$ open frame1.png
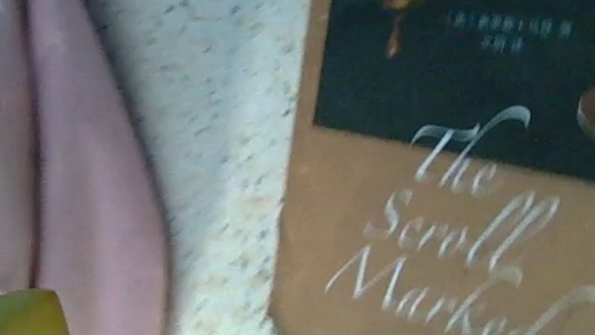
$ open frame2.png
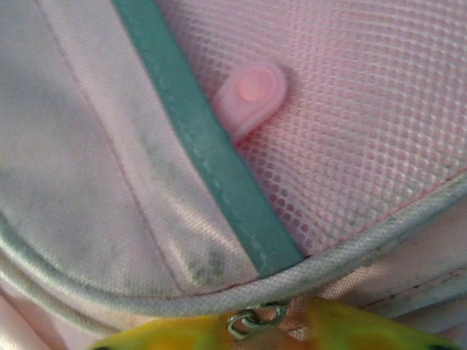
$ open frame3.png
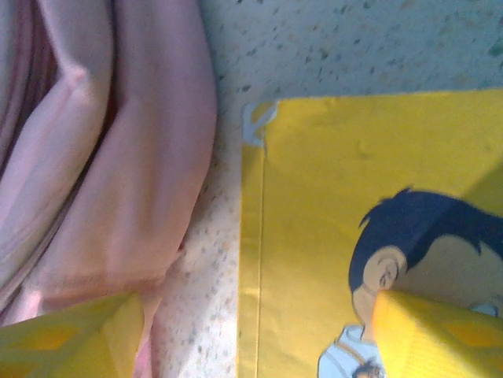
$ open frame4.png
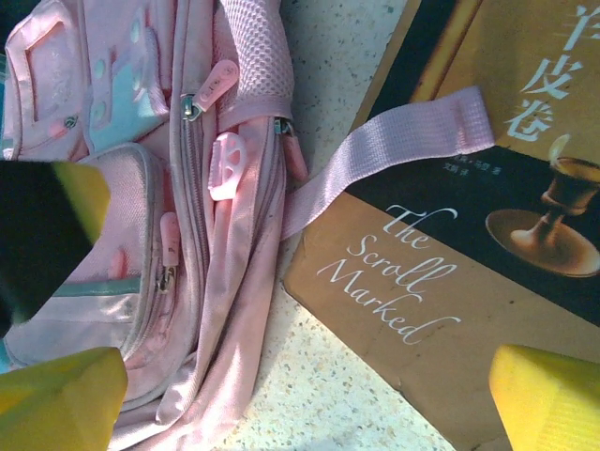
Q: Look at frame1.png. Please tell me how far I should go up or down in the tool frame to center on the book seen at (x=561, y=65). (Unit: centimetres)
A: 1.1 up
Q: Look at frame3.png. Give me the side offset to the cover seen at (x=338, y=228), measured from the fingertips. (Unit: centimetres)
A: 2.5 to the right
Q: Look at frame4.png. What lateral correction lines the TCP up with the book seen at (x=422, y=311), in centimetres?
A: 4.9 to the right
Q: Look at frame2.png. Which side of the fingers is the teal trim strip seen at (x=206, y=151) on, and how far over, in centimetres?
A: 1.3 to the left
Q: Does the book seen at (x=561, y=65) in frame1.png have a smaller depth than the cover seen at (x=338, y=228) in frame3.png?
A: no
